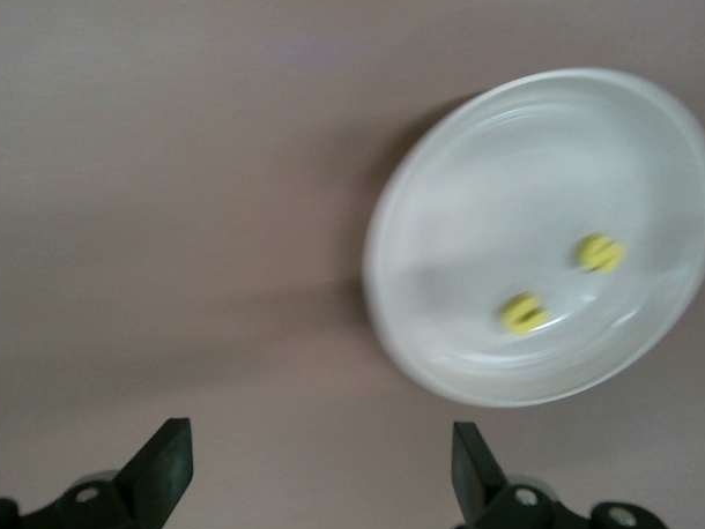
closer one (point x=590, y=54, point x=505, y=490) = Point x=505, y=490
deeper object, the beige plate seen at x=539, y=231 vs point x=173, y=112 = The beige plate seen at x=539, y=231
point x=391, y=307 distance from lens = 10.3 inches
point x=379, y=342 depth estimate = 11.3 inches
